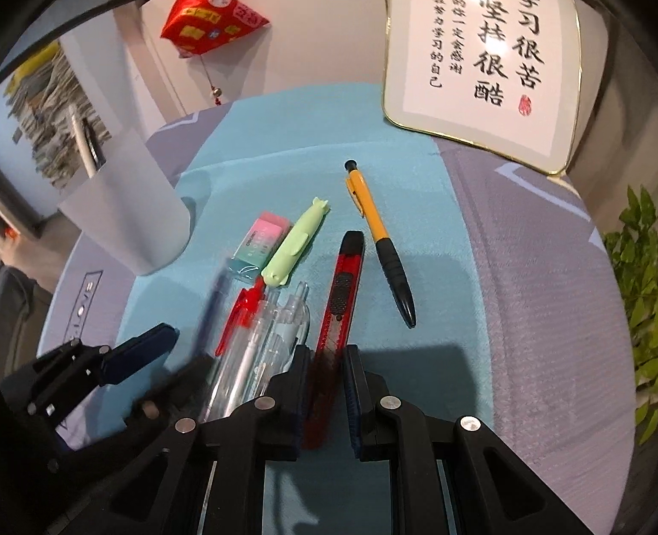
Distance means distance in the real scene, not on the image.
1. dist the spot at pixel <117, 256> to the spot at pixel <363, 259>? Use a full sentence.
The direct distance between the spot at pixel <117, 256> and the spot at pixel <363, 259> works out to 0.179 m.
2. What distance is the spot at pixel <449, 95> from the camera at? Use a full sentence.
Seen from the camera, the spot at pixel <449, 95> lies at a depth of 0.184 m.
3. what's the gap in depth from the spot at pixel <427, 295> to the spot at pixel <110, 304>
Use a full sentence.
The spot at pixel <110, 304> sits deeper in the scene than the spot at pixel <427, 295>, by 0.028 m.
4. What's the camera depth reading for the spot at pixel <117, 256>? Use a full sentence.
Measured from the camera, the spot at pixel <117, 256> is 0.151 m away.
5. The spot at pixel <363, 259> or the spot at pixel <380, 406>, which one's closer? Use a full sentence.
In this photo, of the spot at pixel <380, 406> and the spot at pixel <363, 259>, the one closer to the camera is the spot at pixel <380, 406>.
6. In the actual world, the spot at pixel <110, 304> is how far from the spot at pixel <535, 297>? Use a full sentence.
A straight line from the spot at pixel <110, 304> to the spot at pixel <535, 297> would be 0.318 m long.
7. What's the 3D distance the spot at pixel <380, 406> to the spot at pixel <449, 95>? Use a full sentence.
The real-world distance between the spot at pixel <380, 406> and the spot at pixel <449, 95> is approximately 0.249 m.
